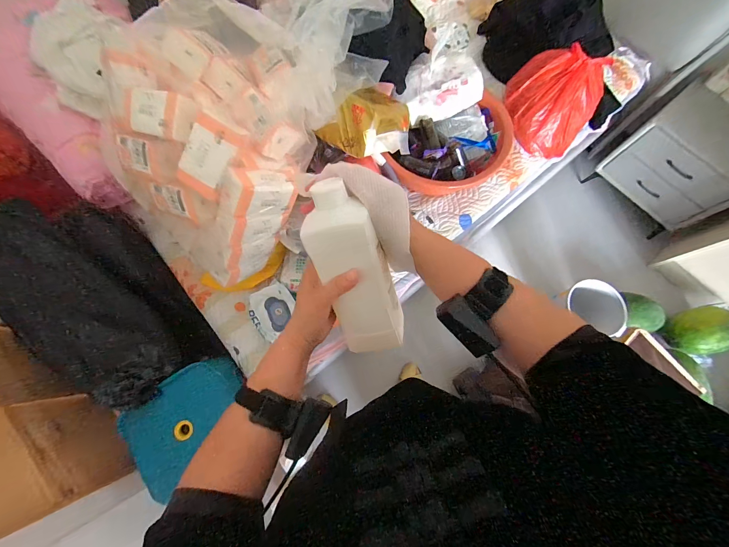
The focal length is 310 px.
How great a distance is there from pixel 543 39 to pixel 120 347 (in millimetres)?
1811

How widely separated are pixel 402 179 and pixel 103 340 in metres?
0.986

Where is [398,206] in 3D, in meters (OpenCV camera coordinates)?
(0.037, -0.074, 0.339)

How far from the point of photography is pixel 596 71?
103.3 cm

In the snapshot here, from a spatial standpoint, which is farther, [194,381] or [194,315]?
[194,315]

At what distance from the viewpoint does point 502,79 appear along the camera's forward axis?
4.249ft

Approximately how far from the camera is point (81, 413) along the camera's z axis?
892mm

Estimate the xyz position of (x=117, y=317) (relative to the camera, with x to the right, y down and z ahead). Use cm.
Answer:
(-65.7, 11.7, 81.6)

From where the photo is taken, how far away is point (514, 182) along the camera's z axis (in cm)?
111.9

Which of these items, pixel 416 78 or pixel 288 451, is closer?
pixel 288 451

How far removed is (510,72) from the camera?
127.7 centimetres

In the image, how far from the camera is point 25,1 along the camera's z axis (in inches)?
36.78

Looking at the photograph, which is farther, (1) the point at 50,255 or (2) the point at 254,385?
(1) the point at 50,255

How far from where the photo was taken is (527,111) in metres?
1.083

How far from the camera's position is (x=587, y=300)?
1.339m

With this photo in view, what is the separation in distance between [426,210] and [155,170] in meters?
0.781

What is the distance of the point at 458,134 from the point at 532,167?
1.218 ft

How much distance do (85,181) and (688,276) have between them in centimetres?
254.8

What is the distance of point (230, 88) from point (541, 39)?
123.7 cm

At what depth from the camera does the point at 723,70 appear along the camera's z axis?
54.46 inches

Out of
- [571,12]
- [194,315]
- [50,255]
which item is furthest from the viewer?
[571,12]

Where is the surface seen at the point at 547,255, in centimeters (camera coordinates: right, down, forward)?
(88.2, -8.4, 149.2)

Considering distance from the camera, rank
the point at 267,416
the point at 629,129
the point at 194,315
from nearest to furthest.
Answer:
the point at 267,416 < the point at 194,315 < the point at 629,129
